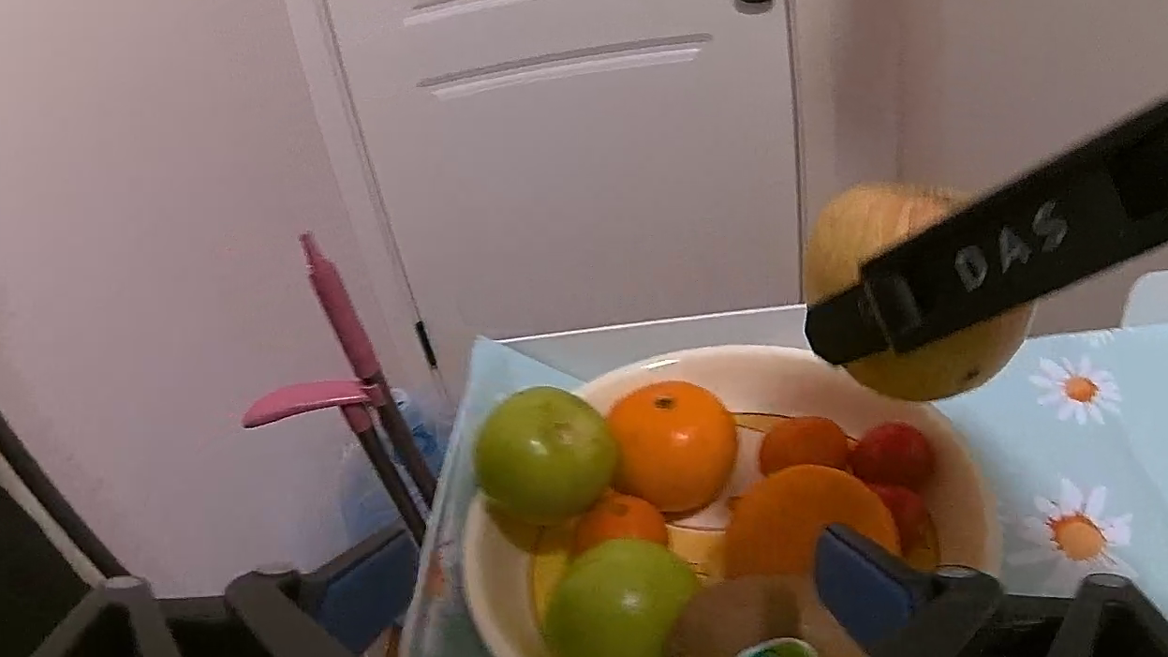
Width of the apple near (547, 453) please. Reply in plain English. My estimate is 0.049 metres.
Between the apple near (547, 453) and the daisy-print cloth near (1156, 465), how far is it? Reply in plain English. roughly 0.287 metres
Estimate how far from the lens the daisy-print cloth is. Reply in plain English. Roughly 0.262 metres.
Of the bowl and the apple near (547, 453), which lies nearer to the camera? Reply in plain English. The apple is closer to the camera.
